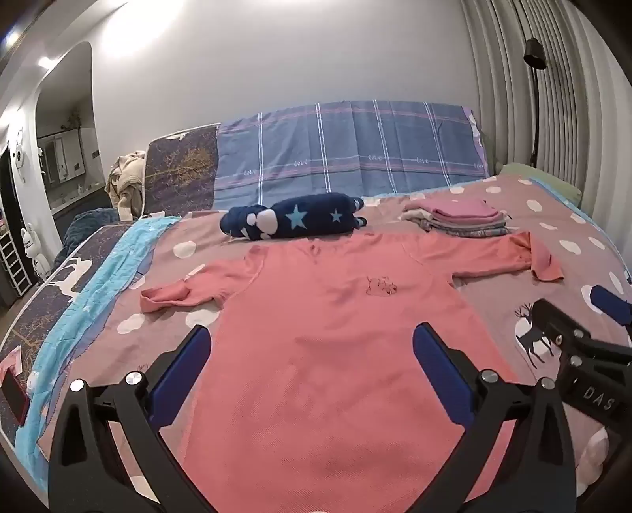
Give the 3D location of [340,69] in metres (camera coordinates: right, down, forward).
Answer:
(0.149, -1.056, 1.064)

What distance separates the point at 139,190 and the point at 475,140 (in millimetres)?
1934

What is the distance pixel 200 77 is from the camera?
103.3cm

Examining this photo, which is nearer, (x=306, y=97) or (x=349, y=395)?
(x=349, y=395)

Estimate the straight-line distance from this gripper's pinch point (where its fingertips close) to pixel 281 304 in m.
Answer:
0.237

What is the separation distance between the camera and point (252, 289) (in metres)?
0.400

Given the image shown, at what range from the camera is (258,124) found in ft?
3.635

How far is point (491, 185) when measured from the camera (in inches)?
30.38

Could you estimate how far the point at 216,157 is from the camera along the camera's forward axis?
1.114 m

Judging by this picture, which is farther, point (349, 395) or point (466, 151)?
point (466, 151)

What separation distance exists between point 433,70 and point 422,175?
0.810 metres

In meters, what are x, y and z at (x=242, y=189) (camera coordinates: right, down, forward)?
(-0.337, -0.318, 1.082)

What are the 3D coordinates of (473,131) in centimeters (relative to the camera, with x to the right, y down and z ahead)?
(92.3, -72.5, 104.6)

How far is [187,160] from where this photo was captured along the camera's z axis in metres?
1.101

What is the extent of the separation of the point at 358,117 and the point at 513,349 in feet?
3.924

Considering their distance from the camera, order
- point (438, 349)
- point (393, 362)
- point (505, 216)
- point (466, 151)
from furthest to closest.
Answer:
point (466, 151) > point (505, 216) > point (393, 362) > point (438, 349)

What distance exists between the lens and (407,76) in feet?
3.546

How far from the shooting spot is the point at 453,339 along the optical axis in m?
0.254

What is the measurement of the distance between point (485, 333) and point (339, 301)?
21.5 centimetres

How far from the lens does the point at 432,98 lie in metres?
1.137

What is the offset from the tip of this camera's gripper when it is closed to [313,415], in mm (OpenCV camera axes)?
(0, 122, 73)

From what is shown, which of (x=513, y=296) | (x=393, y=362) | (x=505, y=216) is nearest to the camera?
(x=393, y=362)

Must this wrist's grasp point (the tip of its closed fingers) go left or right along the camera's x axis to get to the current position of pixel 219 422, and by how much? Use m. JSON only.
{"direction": "left", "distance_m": 0.098}

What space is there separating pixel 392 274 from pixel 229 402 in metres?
0.311

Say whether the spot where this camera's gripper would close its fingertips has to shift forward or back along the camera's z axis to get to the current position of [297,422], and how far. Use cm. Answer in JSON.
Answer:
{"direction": "forward", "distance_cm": 6.7}

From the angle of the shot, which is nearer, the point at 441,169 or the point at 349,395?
the point at 349,395

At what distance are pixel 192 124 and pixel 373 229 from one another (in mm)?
1256
